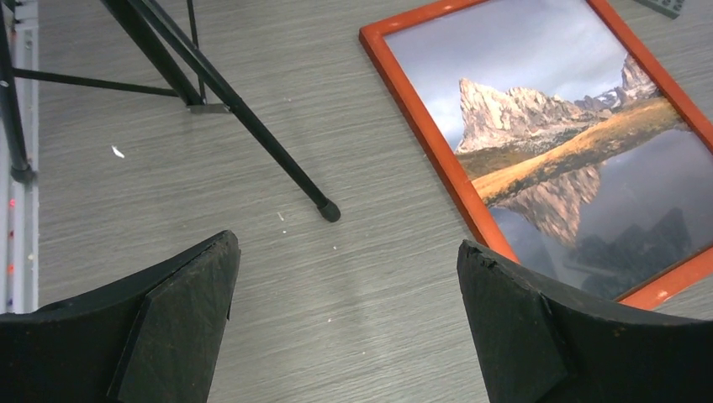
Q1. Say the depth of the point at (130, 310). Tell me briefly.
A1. Maybe 7.7 cm.

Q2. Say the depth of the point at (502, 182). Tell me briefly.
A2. Maybe 41.3 cm.

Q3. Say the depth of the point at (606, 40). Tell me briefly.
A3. Maybe 47.9 cm.

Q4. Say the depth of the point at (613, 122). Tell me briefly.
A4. Maybe 44.3 cm.

